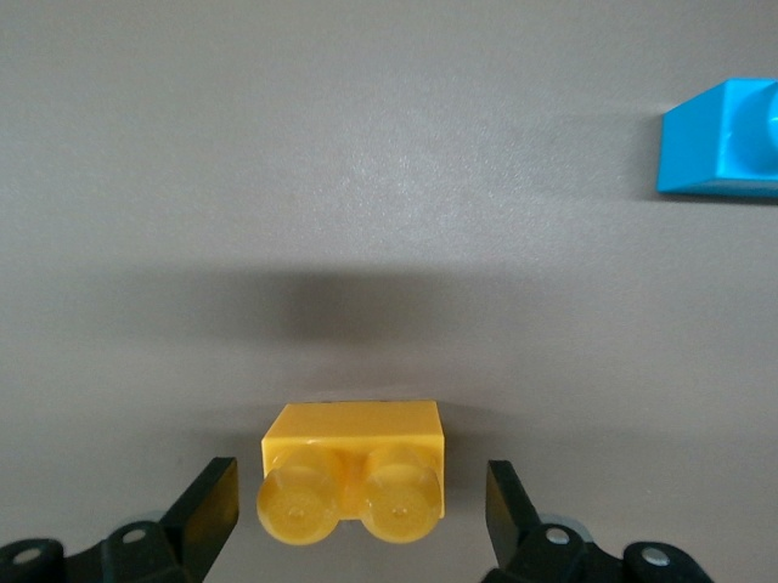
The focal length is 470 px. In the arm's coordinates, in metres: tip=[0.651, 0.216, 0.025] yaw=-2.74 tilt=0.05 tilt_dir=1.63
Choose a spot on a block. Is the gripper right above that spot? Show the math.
Block: pixel (355, 460)
Going straight down, the gripper lands at: (363, 474)
Gap right in the picture ≈ -0.002 m
Gap up in the picture ≈ 0.008 m
Picture right, in the arm's axes = (cos(yaw), sin(yaw)) = (cos(-2.74), sin(-2.74)) = (-0.920, -0.391)
Picture up, in the arm's axes = (-sin(yaw), cos(yaw)) = (0.391, -0.920)
Move = gap right × picture right + gap up × picture up = -0.002 × (-0.920, -0.391) + 0.008 × (0.391, -0.920) = (0.005, -0.007) m
New position = tip + move = (0.651, 0.216) + (0.005, -0.007) = (0.656, 0.209) m
Length of the move = √(0.005² + (-0.007)²) = 0.009 m
Lined up (within 0.02 m)? 0.009 < 0.02, so yes
